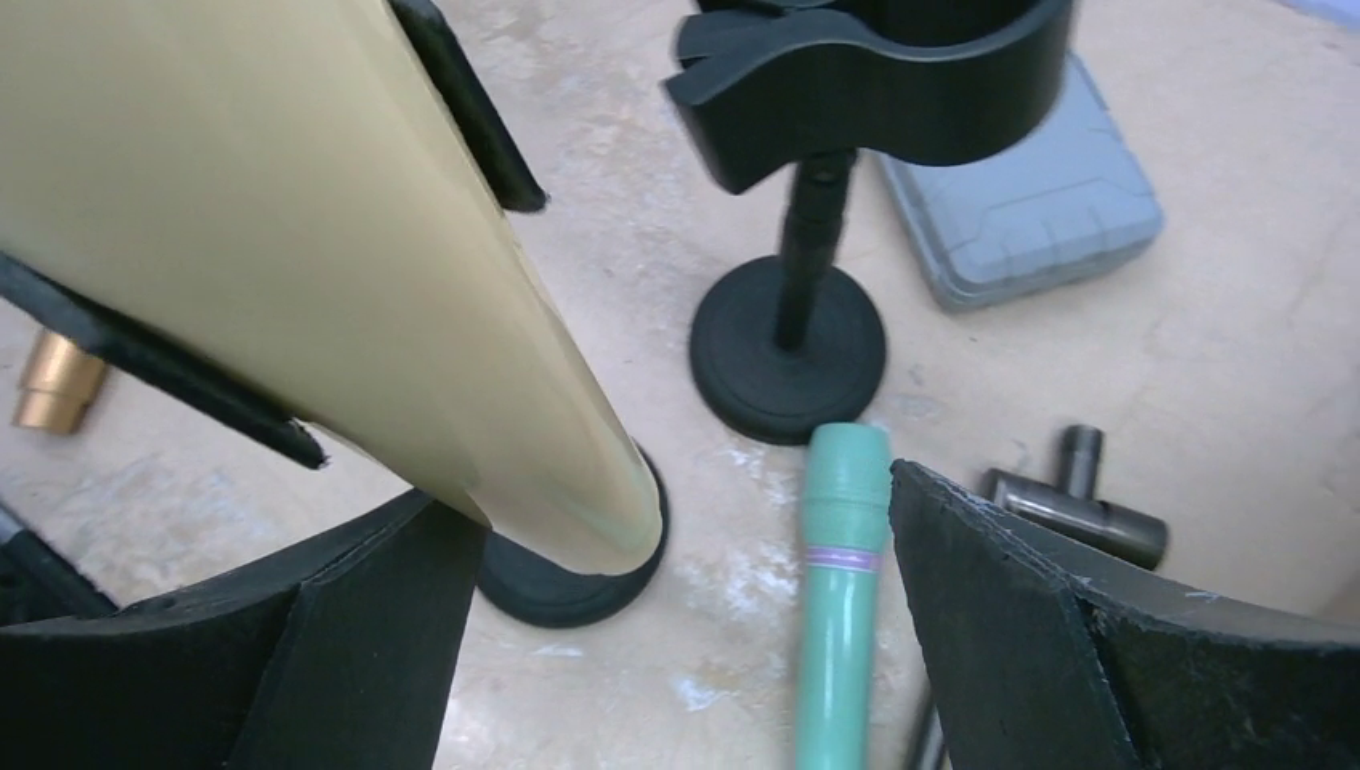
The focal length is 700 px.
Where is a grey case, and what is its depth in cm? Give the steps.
Location: (1027, 220)
Edges: (916, 250), (1125, 145)
Size in the image = √((1125 - 916)² + (250 - 145)²) = 234 px
Real size ≈ 12.2 cm
Distance from the camera = focal length · real size / size in the image = 700 · 12.2 / 234 = 36.5 cm
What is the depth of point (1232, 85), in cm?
43.1
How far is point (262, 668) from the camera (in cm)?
7.4
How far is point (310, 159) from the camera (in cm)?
6.6
